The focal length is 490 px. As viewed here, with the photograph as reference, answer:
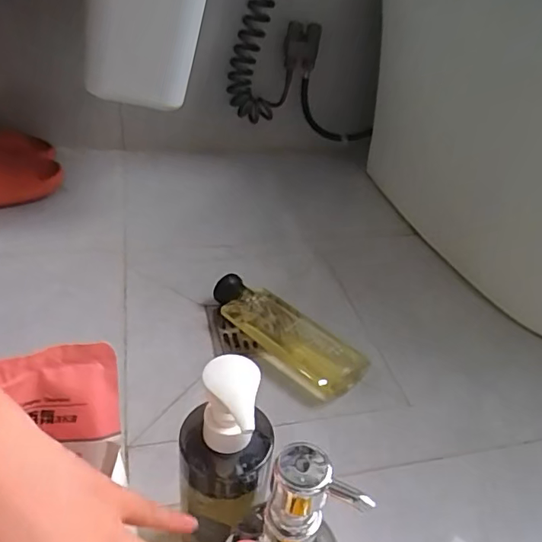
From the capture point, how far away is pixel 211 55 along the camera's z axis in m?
0.841

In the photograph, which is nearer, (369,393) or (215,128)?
(369,393)

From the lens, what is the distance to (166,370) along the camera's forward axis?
22.64 inches

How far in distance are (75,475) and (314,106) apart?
0.839 m

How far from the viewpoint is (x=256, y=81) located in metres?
0.884

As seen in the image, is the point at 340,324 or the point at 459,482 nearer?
the point at 459,482

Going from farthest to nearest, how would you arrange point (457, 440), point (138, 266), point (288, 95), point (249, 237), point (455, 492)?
point (288, 95)
point (249, 237)
point (138, 266)
point (457, 440)
point (455, 492)

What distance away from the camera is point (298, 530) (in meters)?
0.256

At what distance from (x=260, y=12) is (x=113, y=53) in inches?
9.91

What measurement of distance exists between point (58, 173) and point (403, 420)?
65.7 cm

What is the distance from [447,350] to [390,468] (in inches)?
8.33

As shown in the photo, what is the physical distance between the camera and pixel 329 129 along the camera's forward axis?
3.199 feet

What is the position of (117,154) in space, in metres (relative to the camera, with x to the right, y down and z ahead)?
(-0.293, -0.222, 0.945)

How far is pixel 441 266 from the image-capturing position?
772mm

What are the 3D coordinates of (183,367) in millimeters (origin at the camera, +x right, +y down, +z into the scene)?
(-103, 114, 586)

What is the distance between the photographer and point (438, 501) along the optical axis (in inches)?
17.64

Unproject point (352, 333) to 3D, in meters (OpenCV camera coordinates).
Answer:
(0.102, 0.079, 0.624)

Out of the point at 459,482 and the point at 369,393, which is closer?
the point at 459,482

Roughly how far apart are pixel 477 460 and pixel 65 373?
1.320ft

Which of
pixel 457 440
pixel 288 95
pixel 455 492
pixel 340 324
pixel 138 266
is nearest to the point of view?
pixel 455 492

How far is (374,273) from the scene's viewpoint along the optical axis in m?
0.728

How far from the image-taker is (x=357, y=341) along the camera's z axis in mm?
614

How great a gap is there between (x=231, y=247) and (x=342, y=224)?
0.192m
